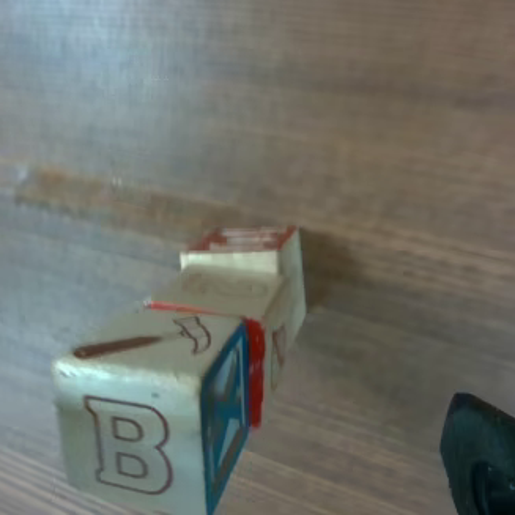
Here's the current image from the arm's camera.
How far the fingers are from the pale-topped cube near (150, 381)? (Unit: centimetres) roughly 1.2 centimetres
